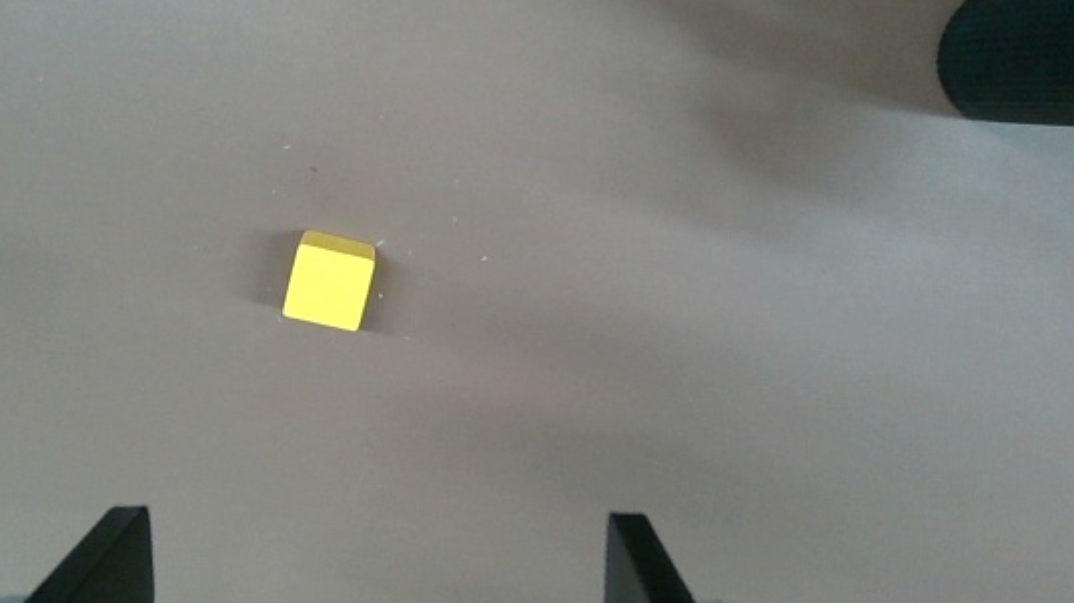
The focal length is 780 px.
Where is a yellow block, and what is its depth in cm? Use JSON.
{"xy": [333, 271], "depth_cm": 49.2}
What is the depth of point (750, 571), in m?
0.609
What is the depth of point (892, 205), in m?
0.553
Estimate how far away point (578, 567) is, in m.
0.600
